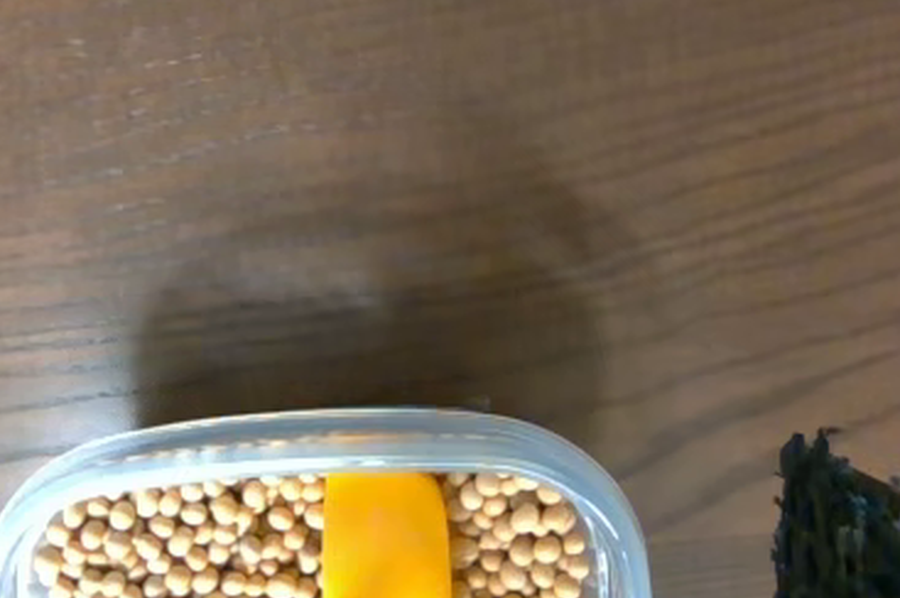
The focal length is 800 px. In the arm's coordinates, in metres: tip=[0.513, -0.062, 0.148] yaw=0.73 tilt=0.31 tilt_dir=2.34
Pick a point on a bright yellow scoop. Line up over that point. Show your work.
Bright yellow scoop: pixel (388, 537)
Going straight down, the gripper lands at: (359, 319)
Error right in the image: about 0.007 m
Error up in the image: about -0.041 m
Image right, in the arm's axes = (cos(yaw), sin(yaw)) = (cos(0.73), sin(0.73)) = (0.745, 0.667)
Image up, in the arm's axes = (-sin(yaw), cos(yaw)) = (-0.667, 0.745)
Move = error right * image right + error up * image up = 0.007 * (0.745, 0.667) + (-0.041) * (-0.667, 0.745) = (0.033, -0.026) m
New position = tip + move = (0.513, -0.062) + (0.033, -0.026) = (0.546, -0.088) m
Distance to move = sqrt(0.033^2 + (-0.026)^2) = 0.042 m
Lined up to begin with (within 0.02 m)? 0.042 >= 0.02, so no
